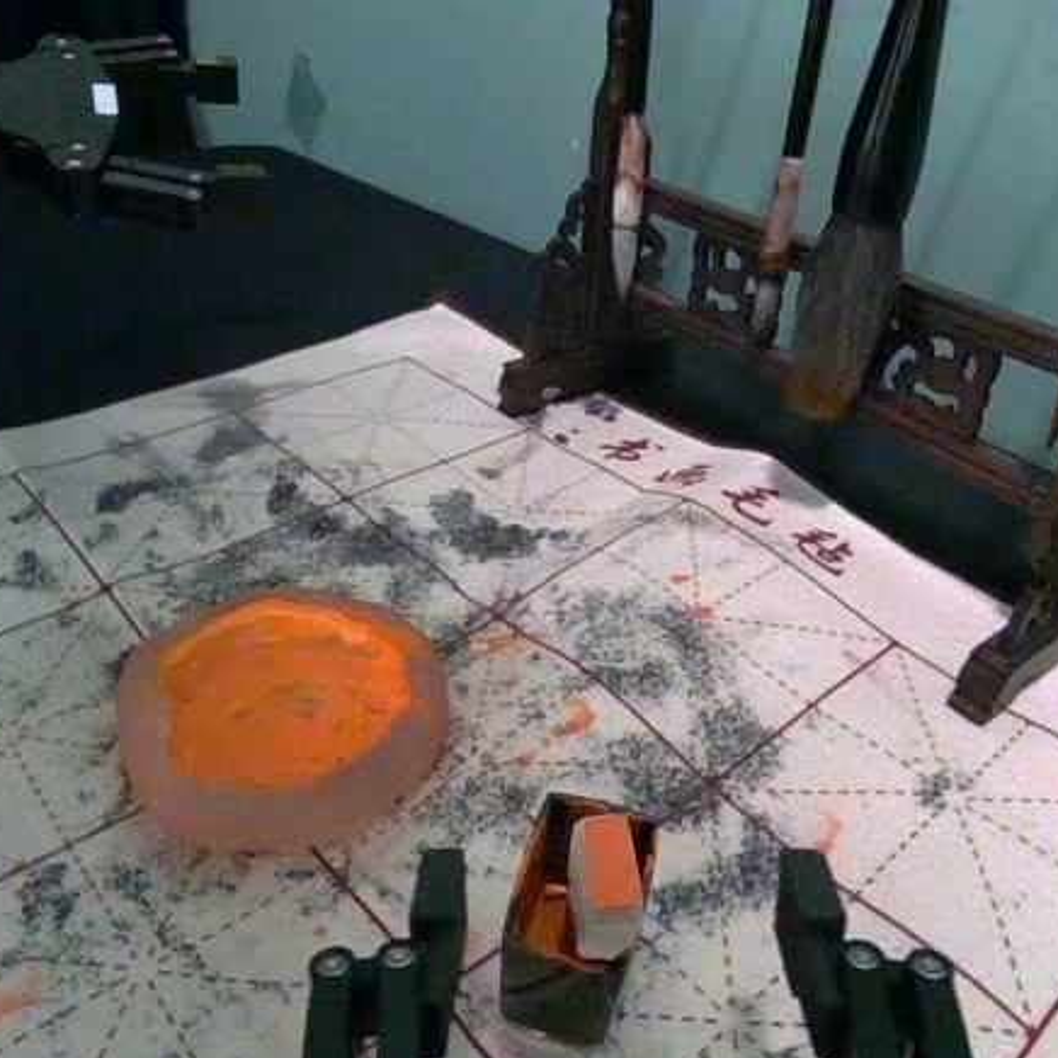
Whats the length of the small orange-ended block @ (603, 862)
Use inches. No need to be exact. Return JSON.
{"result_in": 1}
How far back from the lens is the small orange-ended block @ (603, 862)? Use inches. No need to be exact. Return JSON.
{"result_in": 7}
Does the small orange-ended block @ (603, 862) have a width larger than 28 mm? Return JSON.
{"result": false}
